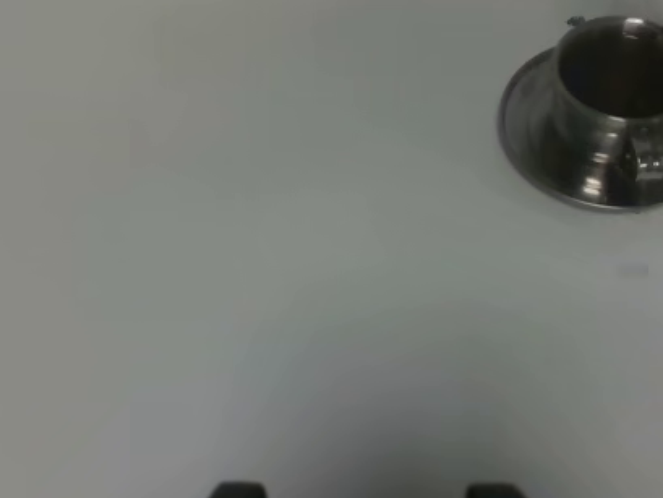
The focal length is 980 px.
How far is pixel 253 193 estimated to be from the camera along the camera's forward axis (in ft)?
1.422

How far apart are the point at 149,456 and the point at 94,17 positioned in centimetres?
23.8

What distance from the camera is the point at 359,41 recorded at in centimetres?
48.5

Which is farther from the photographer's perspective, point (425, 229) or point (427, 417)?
point (425, 229)

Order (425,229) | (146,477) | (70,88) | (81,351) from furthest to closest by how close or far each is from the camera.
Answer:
(70,88) > (425,229) > (81,351) > (146,477)

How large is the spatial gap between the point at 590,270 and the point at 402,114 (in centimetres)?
11.5

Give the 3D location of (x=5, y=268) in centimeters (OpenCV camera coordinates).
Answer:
(-13.5, 0.8, 41.3)

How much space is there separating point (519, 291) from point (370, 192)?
0.080 meters

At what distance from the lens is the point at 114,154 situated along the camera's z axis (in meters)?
0.447

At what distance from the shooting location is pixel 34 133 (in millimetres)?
454

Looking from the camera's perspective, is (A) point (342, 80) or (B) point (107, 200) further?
(A) point (342, 80)

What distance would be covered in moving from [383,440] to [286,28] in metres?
0.223

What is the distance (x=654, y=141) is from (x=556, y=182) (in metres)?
0.043

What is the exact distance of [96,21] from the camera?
0.494m

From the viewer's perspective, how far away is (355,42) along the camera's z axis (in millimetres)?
485

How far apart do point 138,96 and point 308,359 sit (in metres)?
0.162

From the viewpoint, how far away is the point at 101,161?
0.445 meters

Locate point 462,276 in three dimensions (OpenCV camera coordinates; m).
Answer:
(0.055, 0.011, 0.407)

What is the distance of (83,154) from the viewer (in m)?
0.446

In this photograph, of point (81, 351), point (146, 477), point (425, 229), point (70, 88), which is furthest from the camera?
point (70, 88)

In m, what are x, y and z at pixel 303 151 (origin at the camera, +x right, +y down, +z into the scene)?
(-0.012, -0.044, 0.447)

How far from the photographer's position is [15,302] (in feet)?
1.325

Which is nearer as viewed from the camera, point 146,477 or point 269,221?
point 146,477
